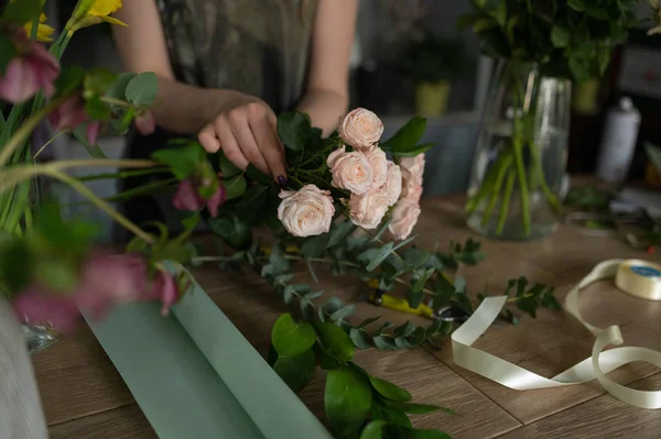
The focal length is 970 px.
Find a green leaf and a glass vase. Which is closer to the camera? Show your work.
Green leaf: pixel (419, 408), depth ≈ 80.2 cm
Glass vase: pixel (521, 155), depth ≈ 129.1 cm
Comparison: 80.2 < 129.1
Closer: green leaf
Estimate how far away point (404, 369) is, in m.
0.928
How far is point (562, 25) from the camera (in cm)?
116.1
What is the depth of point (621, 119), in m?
1.634
